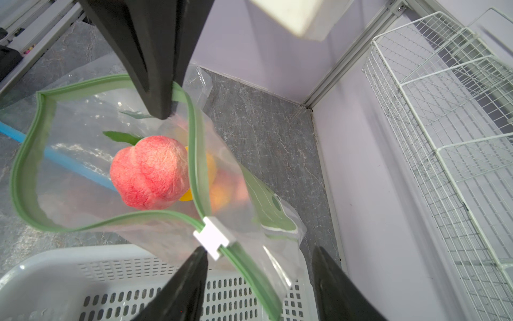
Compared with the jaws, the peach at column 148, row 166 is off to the left.
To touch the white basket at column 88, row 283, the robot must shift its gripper 224 mm left, 157 mm down and 77 mm forward.
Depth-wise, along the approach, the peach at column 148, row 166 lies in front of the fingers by 27 mm.
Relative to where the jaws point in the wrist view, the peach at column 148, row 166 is 36 mm up.
